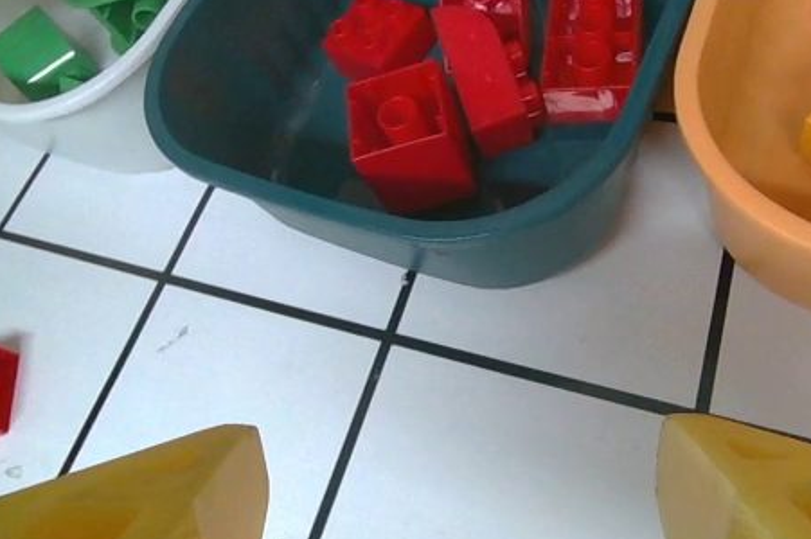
- hand right of the small green lego at (44, 65)? Return JSON.
- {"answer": true}
- Is 60 cm of forward travel too little to carry the fingertips to the point where they line up with the small green lego at (44, 65)? Return JSON.
- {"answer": false}
